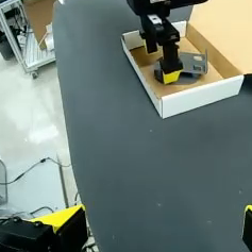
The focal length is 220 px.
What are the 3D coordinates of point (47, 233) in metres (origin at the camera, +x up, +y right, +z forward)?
(-0.040, -0.031, 0.075)

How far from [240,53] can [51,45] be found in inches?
63.34

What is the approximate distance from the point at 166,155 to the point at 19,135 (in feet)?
4.28

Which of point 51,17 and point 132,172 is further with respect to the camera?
point 51,17

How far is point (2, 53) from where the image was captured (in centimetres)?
194.0

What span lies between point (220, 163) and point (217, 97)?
0.11m

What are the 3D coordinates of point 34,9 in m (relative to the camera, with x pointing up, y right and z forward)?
(0.888, -0.744, 1.469)

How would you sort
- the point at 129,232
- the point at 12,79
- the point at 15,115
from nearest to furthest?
the point at 129,232
the point at 15,115
the point at 12,79

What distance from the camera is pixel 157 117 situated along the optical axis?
33.5cm

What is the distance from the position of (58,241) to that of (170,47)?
0.866 feet

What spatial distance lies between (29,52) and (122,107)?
1757 mm

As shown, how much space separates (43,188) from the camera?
1.01 m

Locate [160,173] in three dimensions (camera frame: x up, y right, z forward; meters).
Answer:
(-0.062, 0.043, 0.281)

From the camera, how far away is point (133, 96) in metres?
0.37

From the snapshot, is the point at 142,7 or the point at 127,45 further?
the point at 127,45

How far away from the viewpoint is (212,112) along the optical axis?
1.072ft

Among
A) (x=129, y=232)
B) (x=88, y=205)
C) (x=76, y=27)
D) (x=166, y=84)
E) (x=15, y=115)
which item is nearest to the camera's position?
(x=129, y=232)

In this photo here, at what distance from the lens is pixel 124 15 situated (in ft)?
1.84

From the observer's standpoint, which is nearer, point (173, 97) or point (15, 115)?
point (173, 97)

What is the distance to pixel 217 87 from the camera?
31.6 cm

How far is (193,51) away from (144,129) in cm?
21.2

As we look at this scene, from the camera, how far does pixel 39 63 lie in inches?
64.37

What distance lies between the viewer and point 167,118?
1.088 ft
